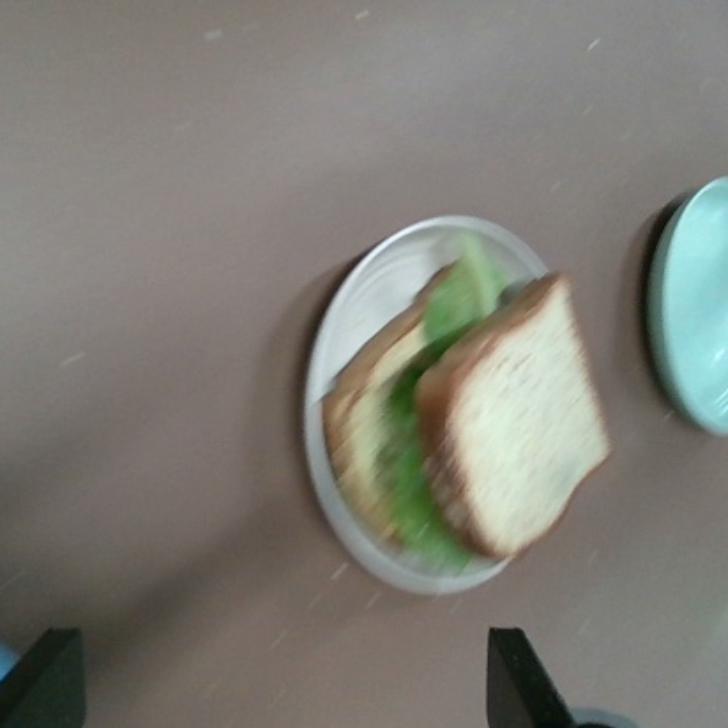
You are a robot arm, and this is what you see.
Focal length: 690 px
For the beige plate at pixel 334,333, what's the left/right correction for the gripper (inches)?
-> 0.5 inches right
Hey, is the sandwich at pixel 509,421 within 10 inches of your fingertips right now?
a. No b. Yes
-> b
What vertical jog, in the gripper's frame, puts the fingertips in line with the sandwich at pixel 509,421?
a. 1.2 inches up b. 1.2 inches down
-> a
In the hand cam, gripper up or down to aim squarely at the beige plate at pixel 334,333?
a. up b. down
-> a
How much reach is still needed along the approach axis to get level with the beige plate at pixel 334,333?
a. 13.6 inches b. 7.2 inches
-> b
